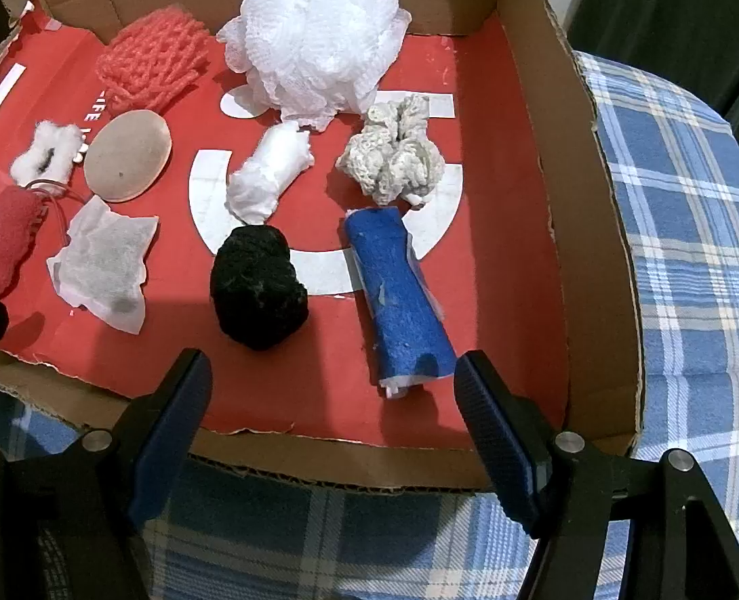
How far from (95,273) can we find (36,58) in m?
0.221

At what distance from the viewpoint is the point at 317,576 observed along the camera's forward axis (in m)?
0.132

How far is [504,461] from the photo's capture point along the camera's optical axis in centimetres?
8.3

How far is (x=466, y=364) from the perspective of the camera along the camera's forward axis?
10.8cm

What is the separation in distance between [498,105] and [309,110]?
99 millimetres

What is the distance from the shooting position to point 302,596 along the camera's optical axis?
128 millimetres

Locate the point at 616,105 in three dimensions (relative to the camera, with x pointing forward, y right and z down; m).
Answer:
(0.221, 0.169, -0.121)

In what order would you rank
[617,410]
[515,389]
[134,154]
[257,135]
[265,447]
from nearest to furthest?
1. [617,410]
2. [265,447]
3. [515,389]
4. [134,154]
5. [257,135]

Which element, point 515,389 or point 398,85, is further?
point 398,85

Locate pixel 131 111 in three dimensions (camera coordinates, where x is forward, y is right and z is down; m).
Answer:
(0.186, -0.131, -0.102)

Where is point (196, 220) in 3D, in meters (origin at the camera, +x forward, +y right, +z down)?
(0.183, -0.081, -0.037)

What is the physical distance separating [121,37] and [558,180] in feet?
0.805

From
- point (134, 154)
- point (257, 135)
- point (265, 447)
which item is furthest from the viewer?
point (257, 135)

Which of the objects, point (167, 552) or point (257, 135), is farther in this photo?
point (257, 135)

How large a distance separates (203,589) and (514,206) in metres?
0.205

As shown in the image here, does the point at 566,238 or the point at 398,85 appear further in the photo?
the point at 398,85

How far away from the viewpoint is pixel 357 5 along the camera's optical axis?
0.165 metres

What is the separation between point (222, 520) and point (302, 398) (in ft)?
0.195

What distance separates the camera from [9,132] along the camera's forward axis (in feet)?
0.625

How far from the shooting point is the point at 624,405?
8.9cm

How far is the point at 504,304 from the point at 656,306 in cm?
8.5

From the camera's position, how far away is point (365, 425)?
0.494 ft

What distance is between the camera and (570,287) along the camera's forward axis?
0.132m
